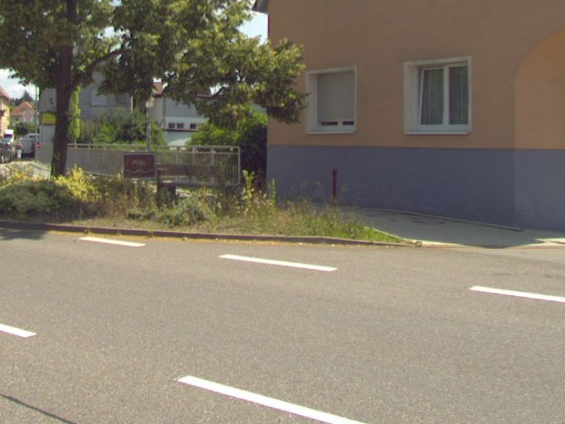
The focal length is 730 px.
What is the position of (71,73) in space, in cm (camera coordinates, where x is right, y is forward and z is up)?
(-439, 1464, 278)

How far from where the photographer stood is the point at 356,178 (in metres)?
16.8

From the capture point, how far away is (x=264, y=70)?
13.5m

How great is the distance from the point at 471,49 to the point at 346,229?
5.21 m

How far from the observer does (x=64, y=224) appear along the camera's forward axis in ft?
36.9

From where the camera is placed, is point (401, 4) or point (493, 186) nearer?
point (493, 186)

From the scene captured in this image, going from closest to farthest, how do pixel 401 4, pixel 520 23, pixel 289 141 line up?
pixel 520 23, pixel 401 4, pixel 289 141

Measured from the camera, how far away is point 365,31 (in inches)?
644

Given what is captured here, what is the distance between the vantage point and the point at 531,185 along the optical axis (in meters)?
14.4

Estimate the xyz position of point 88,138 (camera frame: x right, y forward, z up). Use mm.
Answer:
(-14676, 53609, 5275)

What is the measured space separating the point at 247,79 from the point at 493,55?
4.65 meters

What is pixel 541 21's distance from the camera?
13788mm

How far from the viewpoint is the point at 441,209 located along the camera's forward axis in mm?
15486

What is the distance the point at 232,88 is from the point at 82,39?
112 inches

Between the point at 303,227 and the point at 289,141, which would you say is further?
the point at 289,141

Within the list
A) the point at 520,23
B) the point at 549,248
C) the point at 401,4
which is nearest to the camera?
the point at 549,248

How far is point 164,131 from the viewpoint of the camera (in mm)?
59371

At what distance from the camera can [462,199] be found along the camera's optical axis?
49.8 feet

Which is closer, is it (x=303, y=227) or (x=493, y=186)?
(x=303, y=227)

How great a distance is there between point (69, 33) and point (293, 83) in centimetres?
430

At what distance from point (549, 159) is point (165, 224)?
7365 millimetres

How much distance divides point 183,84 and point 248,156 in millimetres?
6557

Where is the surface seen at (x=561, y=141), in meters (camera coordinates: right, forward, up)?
(4.96, 14.34, 1.30)
